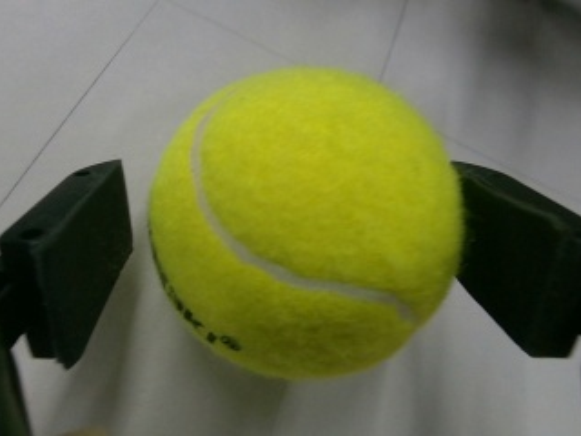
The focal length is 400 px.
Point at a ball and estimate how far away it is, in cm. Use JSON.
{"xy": [305, 222], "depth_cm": 5.9}
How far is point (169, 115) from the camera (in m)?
0.133
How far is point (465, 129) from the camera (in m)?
0.165
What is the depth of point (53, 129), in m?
0.121
